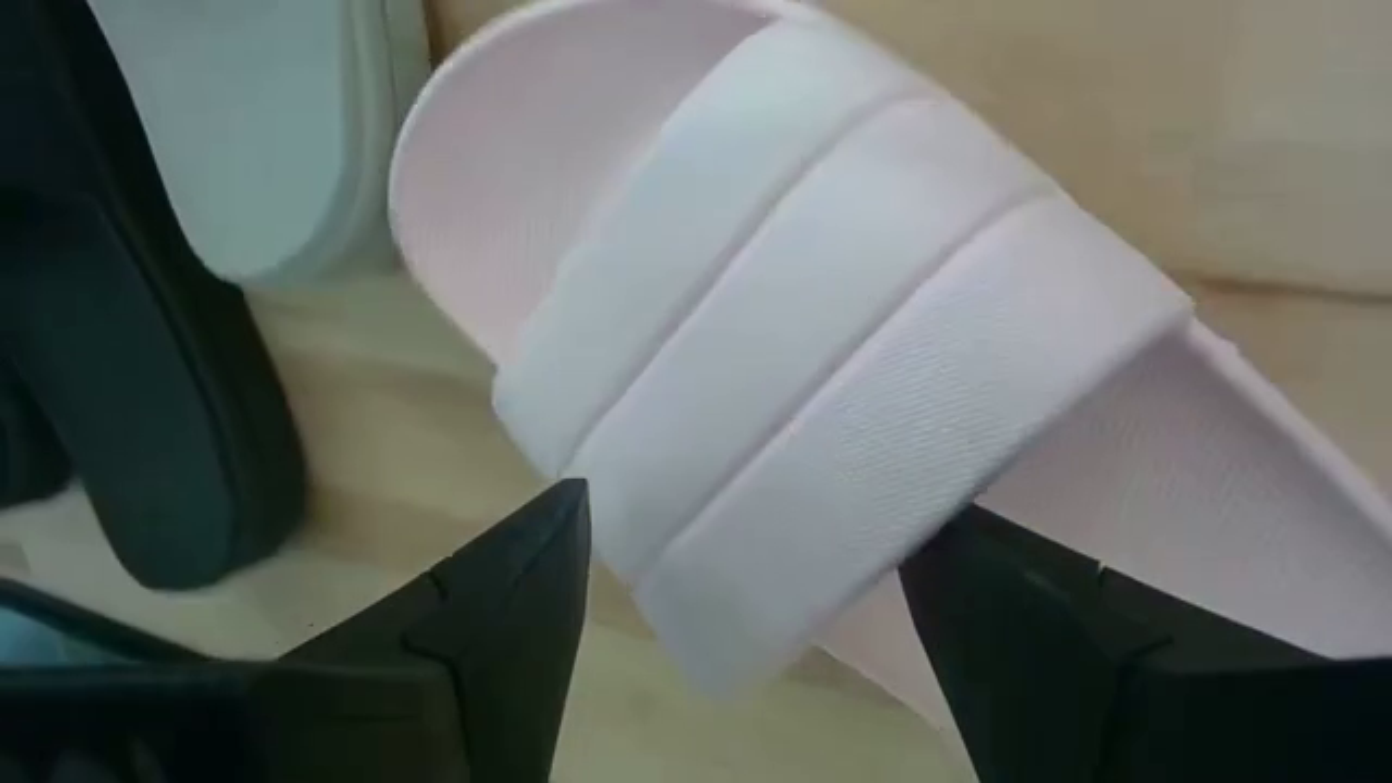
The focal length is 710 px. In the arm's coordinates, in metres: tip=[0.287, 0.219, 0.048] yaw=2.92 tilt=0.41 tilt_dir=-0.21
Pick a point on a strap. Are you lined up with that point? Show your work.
Strap: pixel (873, 414)
Where the gripper would land: (761, 510)
Offset right in the picture ≈ 0.015 m
Offset up in the picture ≈ 0.018 m
Picture right, in the arm's axes = (cos(yaw), sin(yaw)) = (cos(2.92), sin(2.92)) = (-0.976, 0.220)
Picture up, in the arm's axes = (-sin(yaw), cos(yaw)) = (-0.220, -0.976)
Move = offset right × picture right + offset up × picture up = 0.015 × (-0.976, 0.220) + 0.018 × (-0.220, -0.976) = (-0.019, -0.014) m
Target = tip + move = (0.287, 0.219) + (-0.019, -0.014) = (0.268, 0.205) m
Distance to move = √((-0.019)² + (-0.014)²) = 0.024 m
Lined up (within 0.02 m)? 0.024 ≥ 0.02, so no
